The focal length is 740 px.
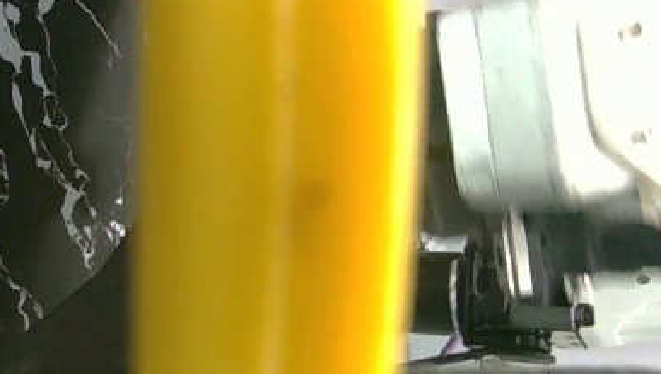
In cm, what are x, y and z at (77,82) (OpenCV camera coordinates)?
(-10.6, -4.4, 29.6)

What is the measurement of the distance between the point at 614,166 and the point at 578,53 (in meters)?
0.023

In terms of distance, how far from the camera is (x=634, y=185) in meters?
0.159

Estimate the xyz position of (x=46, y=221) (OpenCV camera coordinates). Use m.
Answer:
(-0.111, 0.014, 0.278)

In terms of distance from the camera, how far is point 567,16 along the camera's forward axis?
0.146 meters

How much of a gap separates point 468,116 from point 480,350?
15.96 inches

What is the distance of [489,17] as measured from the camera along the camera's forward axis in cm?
15.2

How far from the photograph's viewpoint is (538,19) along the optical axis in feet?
0.480

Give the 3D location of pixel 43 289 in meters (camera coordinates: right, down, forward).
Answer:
(-0.111, 0.040, 0.274)

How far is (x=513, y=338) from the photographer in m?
0.515

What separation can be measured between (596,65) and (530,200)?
0.095 feet

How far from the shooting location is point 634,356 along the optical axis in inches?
30.26

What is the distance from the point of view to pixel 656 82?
0.504 feet

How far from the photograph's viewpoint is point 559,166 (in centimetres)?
14.9

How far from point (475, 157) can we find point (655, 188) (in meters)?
0.033

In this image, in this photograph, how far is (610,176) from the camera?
152 mm
